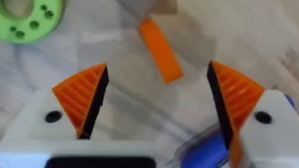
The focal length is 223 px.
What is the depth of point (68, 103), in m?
0.172
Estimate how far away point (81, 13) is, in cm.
26.0
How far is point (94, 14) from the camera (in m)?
0.264
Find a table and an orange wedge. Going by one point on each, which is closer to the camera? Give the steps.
Table: at (258, 9), depth ~ 30.2 cm
Orange wedge: at (161, 52), depth ~ 22.0 cm
Compare the depths: 22.0 < 30.2
Answer: orange wedge
